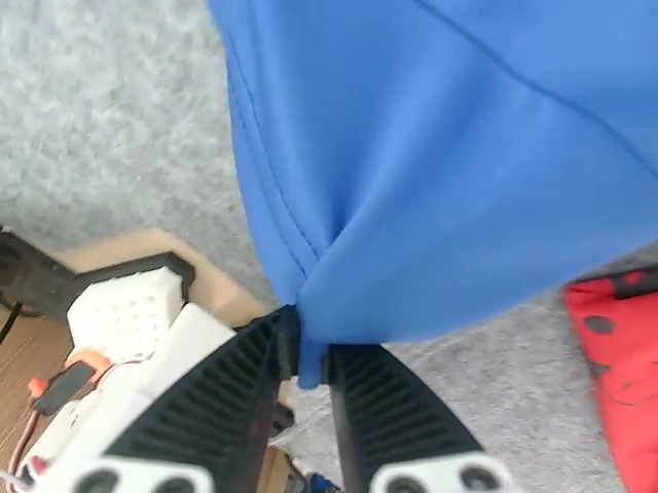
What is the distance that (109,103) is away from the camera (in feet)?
0.571

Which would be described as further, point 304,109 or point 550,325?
point 550,325

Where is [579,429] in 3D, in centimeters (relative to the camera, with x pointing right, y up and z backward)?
(11.9, -9.1, -23.1)

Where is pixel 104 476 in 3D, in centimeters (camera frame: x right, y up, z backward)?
(-3.6, -3.5, -7.1)

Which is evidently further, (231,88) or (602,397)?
(602,397)

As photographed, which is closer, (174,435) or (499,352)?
(174,435)

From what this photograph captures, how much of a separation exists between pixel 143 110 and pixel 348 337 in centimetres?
11.6

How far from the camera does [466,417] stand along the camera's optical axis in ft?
0.788

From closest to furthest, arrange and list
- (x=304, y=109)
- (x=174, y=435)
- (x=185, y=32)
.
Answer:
1. (x=174, y=435)
2. (x=304, y=109)
3. (x=185, y=32)

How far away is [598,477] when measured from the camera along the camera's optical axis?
0.817 feet

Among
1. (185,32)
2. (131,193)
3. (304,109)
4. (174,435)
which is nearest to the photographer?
(174,435)

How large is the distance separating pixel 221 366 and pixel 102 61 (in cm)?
12.6

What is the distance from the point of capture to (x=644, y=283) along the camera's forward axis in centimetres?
16.9

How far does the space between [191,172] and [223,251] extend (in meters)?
0.038

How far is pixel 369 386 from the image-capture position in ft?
0.331

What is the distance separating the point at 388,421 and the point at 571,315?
12.2 cm

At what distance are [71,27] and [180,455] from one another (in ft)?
0.501

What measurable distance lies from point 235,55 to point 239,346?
9.3 centimetres

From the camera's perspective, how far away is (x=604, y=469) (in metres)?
0.246

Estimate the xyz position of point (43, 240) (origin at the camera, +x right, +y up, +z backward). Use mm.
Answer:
(-139, 3, -219)

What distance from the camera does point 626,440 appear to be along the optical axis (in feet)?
0.677

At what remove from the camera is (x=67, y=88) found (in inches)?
6.83

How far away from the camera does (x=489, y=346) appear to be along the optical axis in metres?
0.209
